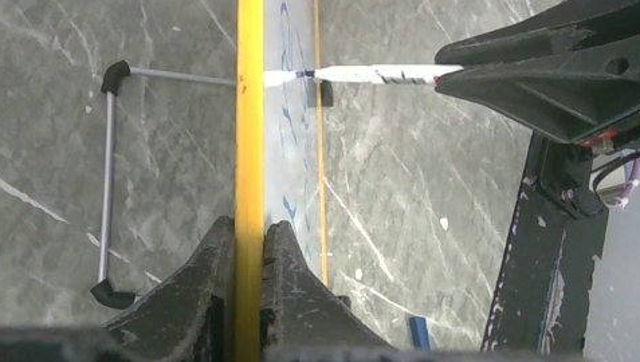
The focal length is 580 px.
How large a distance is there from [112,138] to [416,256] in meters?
0.258

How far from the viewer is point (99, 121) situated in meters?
0.358

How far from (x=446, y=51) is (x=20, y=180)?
0.247m

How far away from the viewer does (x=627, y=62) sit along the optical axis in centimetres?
25.5

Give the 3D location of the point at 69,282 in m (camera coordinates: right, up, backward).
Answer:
(-0.144, -0.058, -0.325)

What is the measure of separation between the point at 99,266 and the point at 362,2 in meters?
0.330

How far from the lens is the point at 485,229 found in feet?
1.748

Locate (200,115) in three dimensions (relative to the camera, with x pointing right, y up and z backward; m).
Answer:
(-0.084, 0.045, -0.399)

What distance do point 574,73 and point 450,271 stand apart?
0.864ft

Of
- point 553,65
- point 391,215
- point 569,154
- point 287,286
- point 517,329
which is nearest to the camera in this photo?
point 287,286

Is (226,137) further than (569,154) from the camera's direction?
No

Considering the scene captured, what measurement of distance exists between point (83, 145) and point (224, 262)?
272 mm

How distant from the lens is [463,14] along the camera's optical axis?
0.603 meters

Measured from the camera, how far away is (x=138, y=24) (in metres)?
0.390

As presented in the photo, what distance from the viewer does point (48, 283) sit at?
31.8 centimetres

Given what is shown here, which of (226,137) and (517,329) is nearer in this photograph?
(226,137)

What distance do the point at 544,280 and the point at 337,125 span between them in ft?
0.833

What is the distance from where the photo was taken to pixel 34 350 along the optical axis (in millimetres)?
33

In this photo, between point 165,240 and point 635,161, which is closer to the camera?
point 165,240

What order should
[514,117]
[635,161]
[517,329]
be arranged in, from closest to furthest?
[514,117], [517,329], [635,161]

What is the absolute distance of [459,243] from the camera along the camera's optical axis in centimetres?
51.2

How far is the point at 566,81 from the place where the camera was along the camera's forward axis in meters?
0.281

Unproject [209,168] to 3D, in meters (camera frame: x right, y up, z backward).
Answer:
(-0.076, 0.009, -0.393)
